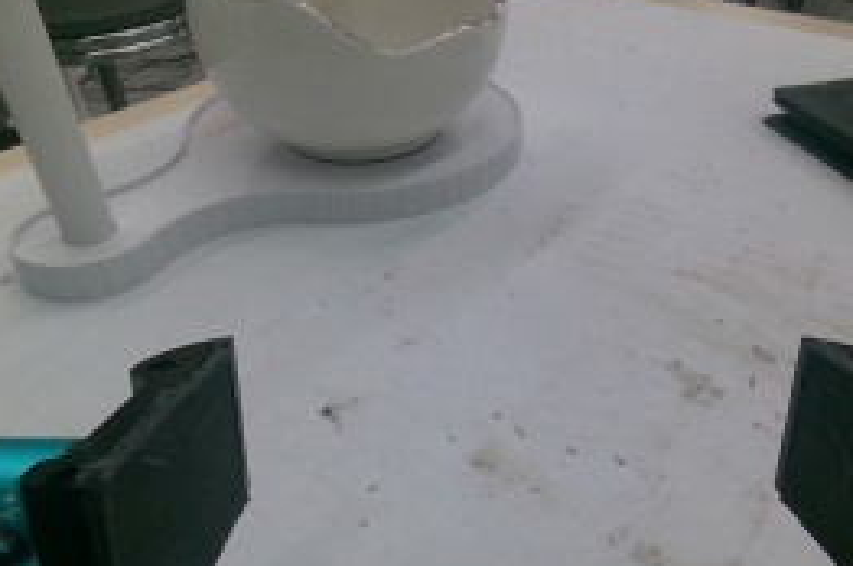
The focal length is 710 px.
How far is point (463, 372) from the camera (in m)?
0.23
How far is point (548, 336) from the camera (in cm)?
24.7
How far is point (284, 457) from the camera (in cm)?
20.5
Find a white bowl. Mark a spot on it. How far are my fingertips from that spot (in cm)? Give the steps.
Where the fingertips would meet: pixel (509, 417), depth ≈ 11.4 cm
White bowl: pixel (349, 63), depth ≈ 26.6 cm
Forward = object depth - fingertip depth = 26.6 - 11.4 = 15.2 cm
Right of the fingertips ≈ -4.7 cm
Down from the fingertips ≈ -12.4 cm
Distance = √(forward² + right² + down²) = √(15.2² + (-4.7)² + (-12.4)²) = 20.2 cm
